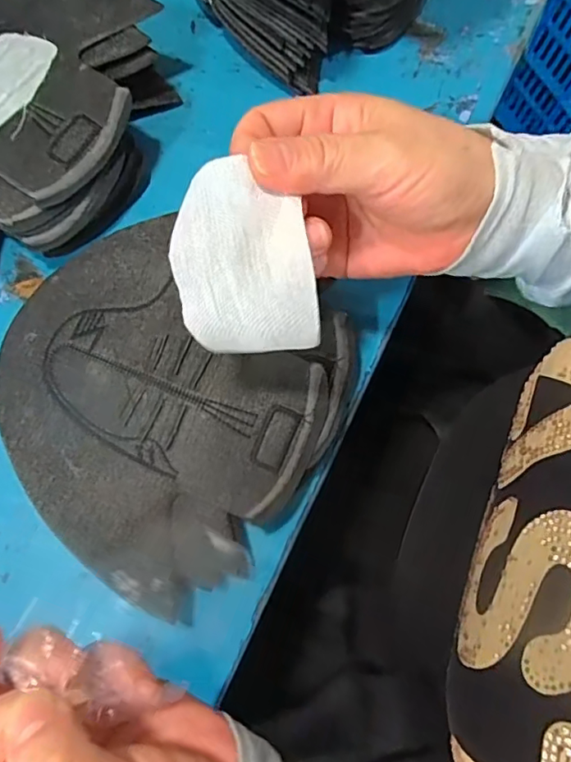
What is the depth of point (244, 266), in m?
0.207
